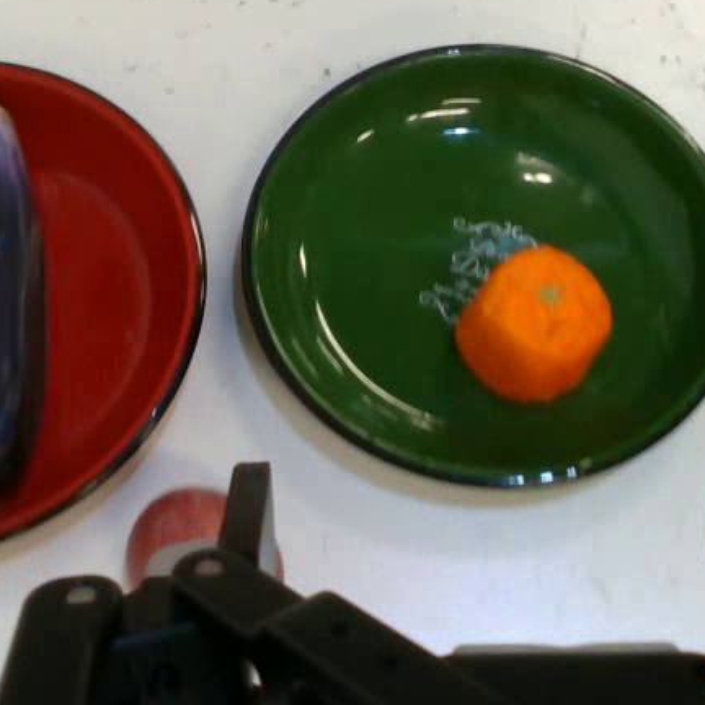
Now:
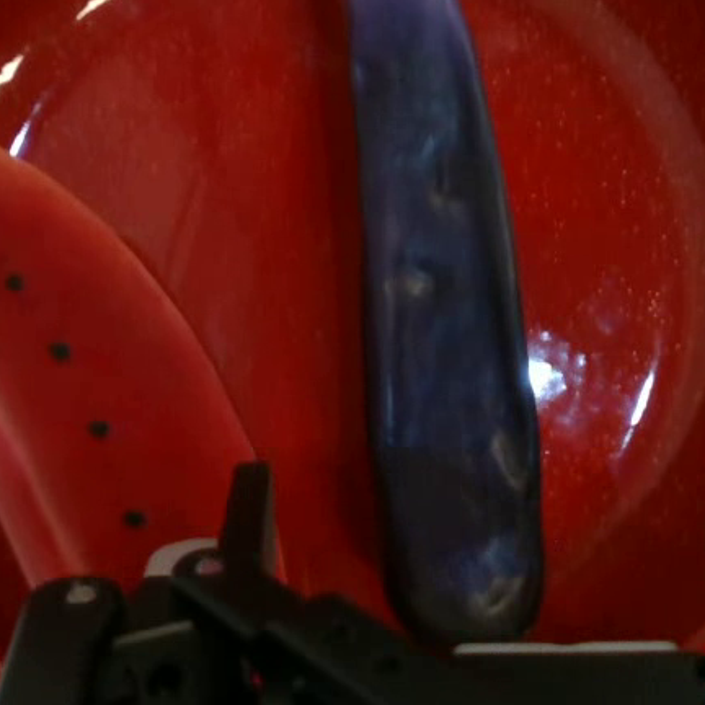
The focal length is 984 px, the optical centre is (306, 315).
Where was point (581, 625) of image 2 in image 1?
[47, 482]
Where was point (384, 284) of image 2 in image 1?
out of view
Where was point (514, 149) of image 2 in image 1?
[63, 255]
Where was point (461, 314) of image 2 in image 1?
out of view
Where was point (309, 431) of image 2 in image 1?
out of view
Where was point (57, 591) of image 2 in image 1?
on the gripper
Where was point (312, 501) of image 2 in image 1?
out of view
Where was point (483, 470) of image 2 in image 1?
out of view
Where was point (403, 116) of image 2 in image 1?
out of view
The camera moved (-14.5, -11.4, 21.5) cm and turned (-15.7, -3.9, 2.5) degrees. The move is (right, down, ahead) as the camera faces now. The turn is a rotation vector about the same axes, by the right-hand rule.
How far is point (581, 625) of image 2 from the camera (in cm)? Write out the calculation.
In image 1: (47, 482)
Lens distortion: small
Corrected for the turn = (47, 482) rotated by (15.7, 3.9, -2.5) degrees = (121, 219)
Parallax in x = 121 - 581 = -460 px
Pixels from centre = 121 - 306 = -185 px
Depth = (focal length × move right - pixels from centre × move ahead) / parallax = (984 × (-14.5) - (-185) × 21.5) / (-460) = (-14268 - (-3977.5)) / (-460) = -10290.5 / (-460) = 22.4 cm
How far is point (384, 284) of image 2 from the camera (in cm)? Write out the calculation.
In image 1: out of view, so can't triangulate
Estimated depth ≈ 22.2 cm
